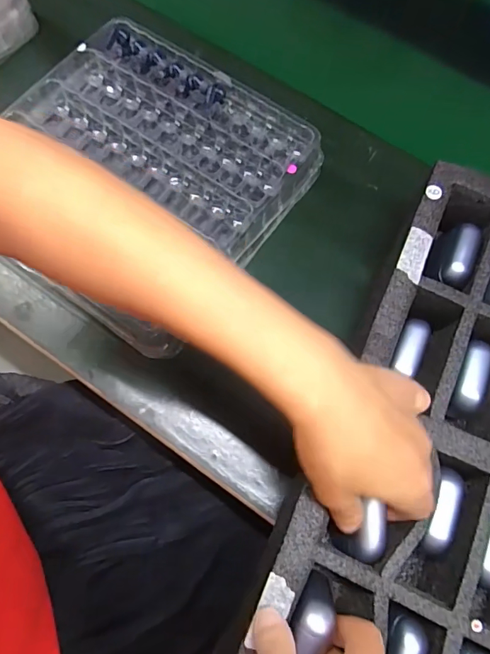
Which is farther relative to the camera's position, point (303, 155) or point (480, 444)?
point (303, 155)

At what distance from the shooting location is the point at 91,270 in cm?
22.2

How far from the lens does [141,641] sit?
35.9 centimetres

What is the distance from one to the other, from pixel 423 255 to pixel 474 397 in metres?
0.11

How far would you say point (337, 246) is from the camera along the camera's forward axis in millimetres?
441

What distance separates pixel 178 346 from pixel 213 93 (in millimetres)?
255

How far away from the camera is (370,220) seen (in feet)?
1.46

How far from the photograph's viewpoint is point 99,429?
454 millimetres

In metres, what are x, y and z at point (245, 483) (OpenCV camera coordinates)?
(0.000, 0.128, 0.353)

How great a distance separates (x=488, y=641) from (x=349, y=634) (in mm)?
88

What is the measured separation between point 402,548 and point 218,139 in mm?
376

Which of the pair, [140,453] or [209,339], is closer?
[209,339]

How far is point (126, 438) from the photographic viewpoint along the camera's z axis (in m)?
0.47

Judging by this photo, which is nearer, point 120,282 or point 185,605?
point 120,282

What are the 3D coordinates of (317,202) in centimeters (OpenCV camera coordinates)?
(7.6, -12.8, 45.9)

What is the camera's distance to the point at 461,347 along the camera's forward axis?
12.56 inches

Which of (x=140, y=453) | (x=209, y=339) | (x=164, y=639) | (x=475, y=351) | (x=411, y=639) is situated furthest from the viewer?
(x=140, y=453)

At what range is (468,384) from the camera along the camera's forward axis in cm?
32.9

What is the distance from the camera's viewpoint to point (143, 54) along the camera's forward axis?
1.480ft

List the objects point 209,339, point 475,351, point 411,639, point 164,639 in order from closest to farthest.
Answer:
point 209,339
point 411,639
point 475,351
point 164,639

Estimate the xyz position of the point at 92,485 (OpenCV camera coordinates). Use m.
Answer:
(-0.149, 0.155, 0.420)

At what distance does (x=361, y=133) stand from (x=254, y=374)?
375 mm

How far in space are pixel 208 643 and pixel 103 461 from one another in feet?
0.66
